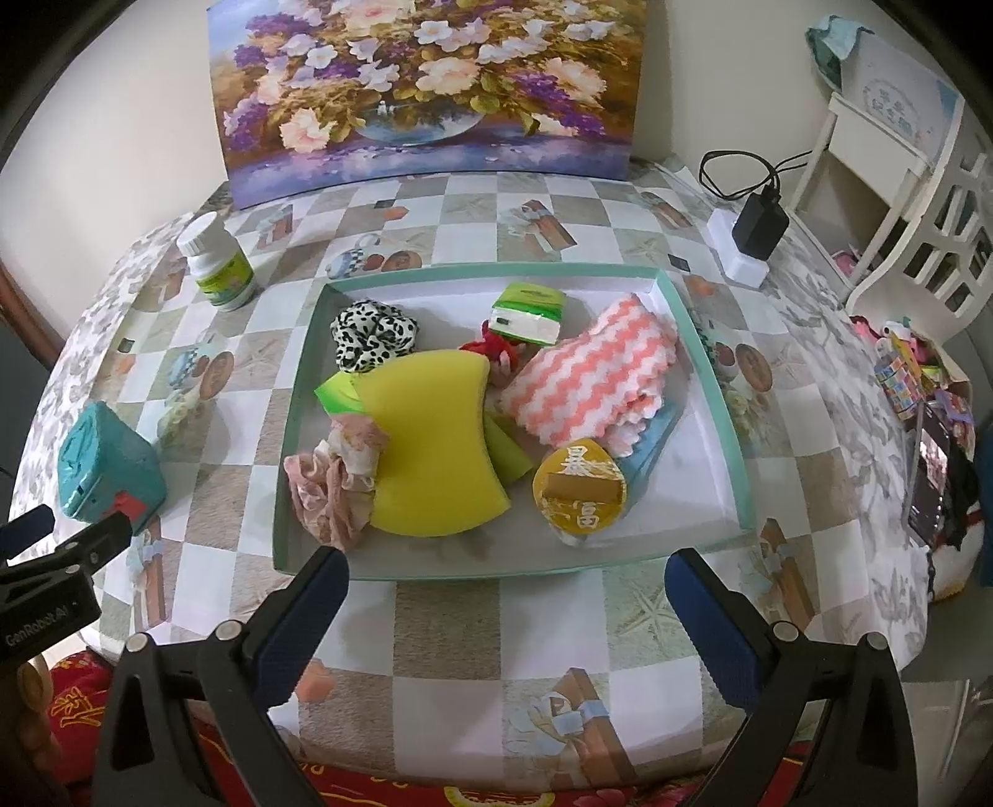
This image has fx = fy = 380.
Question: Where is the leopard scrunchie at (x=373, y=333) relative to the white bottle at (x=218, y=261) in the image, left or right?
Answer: right

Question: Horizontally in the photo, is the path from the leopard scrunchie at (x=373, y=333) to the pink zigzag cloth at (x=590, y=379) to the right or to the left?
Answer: right

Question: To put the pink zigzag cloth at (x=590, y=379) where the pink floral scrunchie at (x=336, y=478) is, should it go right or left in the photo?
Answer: left

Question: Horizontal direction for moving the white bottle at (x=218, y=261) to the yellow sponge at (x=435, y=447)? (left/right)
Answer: right

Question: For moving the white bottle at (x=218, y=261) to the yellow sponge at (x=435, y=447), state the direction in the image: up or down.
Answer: down

